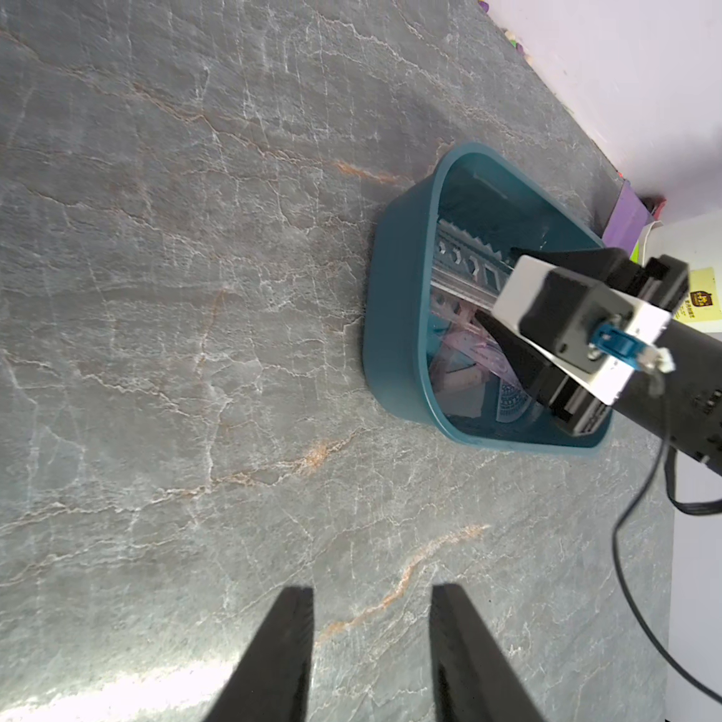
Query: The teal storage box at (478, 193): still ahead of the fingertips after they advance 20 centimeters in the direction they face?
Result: Yes
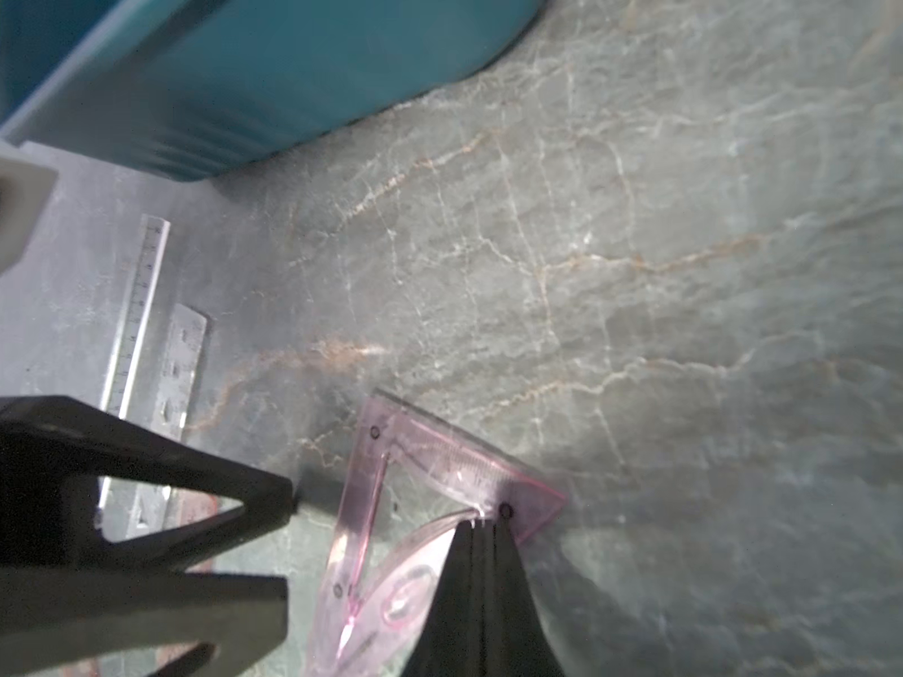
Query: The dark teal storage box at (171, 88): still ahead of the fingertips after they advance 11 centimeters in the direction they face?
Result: No
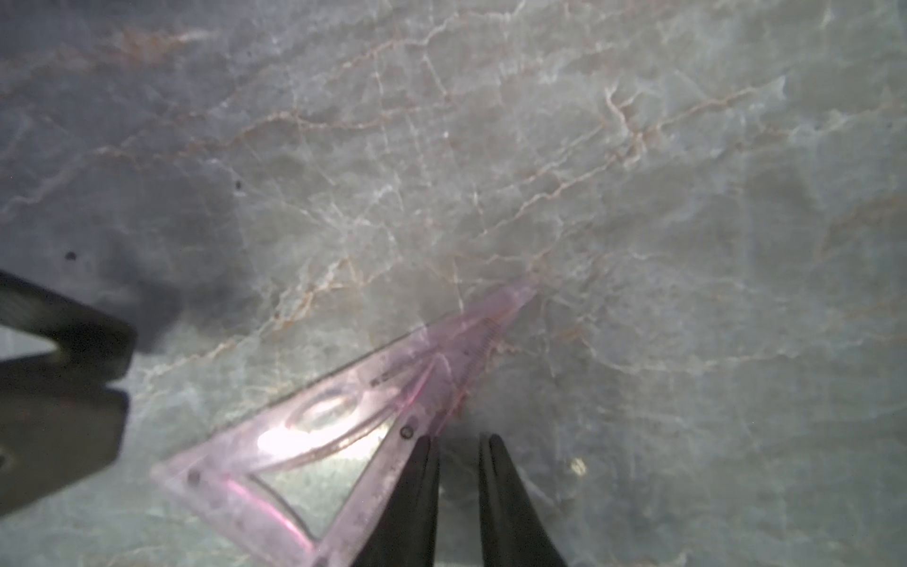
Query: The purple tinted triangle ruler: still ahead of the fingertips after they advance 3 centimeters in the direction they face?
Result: No
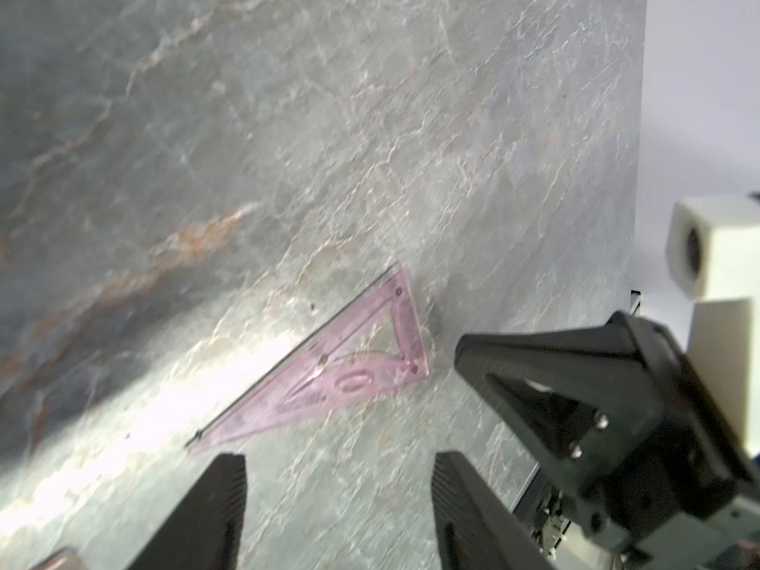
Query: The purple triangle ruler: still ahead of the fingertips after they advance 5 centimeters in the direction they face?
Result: Yes
